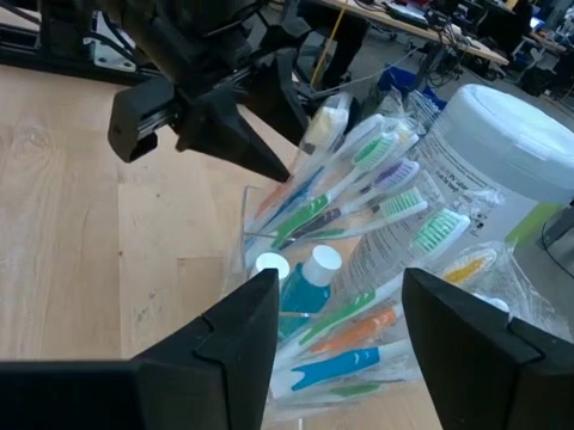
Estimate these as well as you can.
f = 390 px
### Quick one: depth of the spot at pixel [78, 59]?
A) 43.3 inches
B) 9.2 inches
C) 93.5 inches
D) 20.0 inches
D

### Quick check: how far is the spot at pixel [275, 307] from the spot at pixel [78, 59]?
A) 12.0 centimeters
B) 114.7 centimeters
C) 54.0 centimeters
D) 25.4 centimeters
C

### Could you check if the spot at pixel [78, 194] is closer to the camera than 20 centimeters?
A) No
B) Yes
A

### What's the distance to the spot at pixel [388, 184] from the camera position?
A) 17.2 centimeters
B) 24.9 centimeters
B

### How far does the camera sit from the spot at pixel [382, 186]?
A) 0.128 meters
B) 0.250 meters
B

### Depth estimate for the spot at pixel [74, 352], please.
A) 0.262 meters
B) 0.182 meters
A

